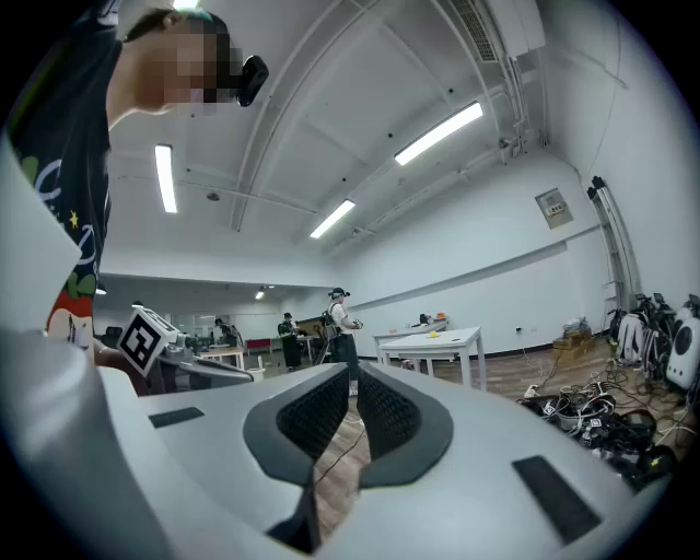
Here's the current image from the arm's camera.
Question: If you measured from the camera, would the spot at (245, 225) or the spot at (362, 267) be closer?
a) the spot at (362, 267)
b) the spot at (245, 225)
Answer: b

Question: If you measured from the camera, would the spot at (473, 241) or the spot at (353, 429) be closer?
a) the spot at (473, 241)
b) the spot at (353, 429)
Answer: b

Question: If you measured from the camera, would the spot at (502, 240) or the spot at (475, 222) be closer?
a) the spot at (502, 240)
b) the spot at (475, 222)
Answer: a

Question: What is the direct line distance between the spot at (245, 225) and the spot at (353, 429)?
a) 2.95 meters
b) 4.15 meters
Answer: b

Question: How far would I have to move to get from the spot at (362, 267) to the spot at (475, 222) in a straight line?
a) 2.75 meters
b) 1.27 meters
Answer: a

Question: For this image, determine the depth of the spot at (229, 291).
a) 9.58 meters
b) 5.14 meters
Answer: b

